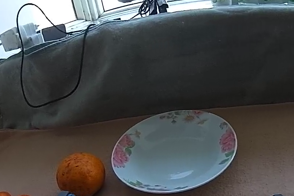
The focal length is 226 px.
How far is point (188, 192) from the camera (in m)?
0.281
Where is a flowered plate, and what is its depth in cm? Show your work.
Location: (174, 151)
Endpoints: (111, 164), (237, 139)
Apparent span = sqrt((237 - 111)^2 + (164 - 139)^2) = 128 px
Real span ≈ 17.8 cm
Distance = focal length * real span / apparent span = 226 * 17.8 / 128 = 31.4 cm
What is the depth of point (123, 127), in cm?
42.3
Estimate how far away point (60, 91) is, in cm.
41.2
